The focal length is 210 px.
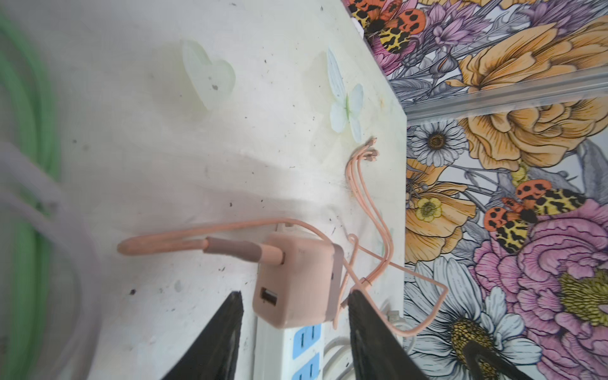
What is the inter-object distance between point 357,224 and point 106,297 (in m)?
0.259

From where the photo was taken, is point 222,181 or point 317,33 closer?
point 222,181

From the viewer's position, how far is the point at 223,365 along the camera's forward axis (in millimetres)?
71

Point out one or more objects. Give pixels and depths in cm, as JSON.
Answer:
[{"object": "pink plug", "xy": [296, 282], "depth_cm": 10.2}]

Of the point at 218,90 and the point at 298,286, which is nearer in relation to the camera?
the point at 298,286

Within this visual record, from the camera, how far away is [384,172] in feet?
1.283

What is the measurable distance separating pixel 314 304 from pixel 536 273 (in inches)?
22.82

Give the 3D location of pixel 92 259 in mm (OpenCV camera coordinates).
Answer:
(-81, 29, 85)

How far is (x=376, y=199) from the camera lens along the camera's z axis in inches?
13.94

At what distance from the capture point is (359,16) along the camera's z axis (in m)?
0.334

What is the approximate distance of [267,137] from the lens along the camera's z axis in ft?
0.529

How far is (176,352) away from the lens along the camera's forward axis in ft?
0.359

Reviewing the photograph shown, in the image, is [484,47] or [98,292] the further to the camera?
[484,47]

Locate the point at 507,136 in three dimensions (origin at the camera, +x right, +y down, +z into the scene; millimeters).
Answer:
(476, -98, 481)

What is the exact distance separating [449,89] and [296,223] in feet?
1.743

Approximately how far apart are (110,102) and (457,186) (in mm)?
647

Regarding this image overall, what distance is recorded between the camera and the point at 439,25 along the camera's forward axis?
33.9cm

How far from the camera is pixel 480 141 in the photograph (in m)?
0.509
